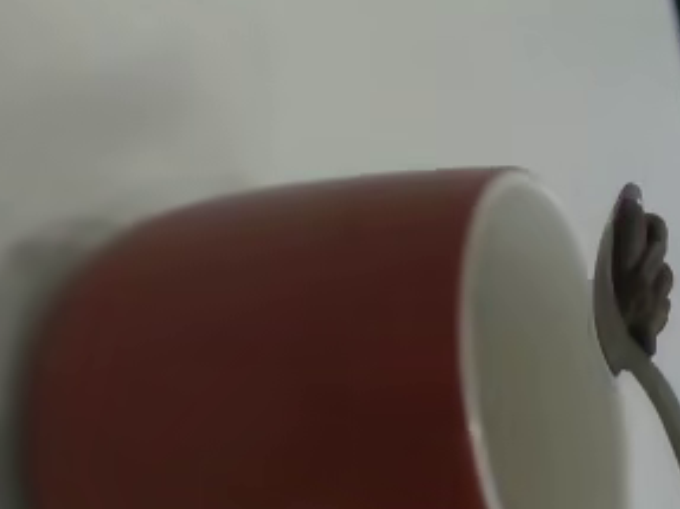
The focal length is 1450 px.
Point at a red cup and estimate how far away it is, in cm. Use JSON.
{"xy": [323, 424], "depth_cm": 21.8}
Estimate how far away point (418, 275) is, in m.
0.218
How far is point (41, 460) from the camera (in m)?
0.247
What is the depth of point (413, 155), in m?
0.426
